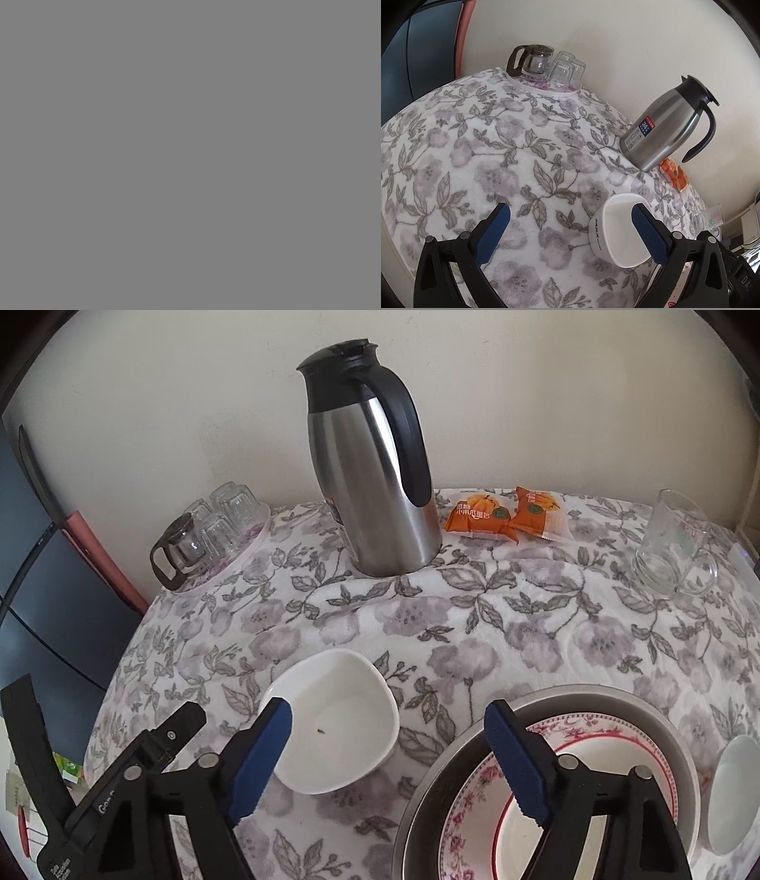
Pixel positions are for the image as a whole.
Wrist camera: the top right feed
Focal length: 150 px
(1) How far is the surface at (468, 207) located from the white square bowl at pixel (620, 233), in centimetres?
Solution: About 25 centimetres
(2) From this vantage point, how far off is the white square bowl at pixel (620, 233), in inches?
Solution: About 9 inches
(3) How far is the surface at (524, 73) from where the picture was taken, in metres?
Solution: About 0.37 metres
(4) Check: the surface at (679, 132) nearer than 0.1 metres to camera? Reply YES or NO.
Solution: NO
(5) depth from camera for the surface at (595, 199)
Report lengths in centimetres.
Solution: About 25 centimetres
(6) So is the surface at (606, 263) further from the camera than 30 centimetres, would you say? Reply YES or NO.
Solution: NO
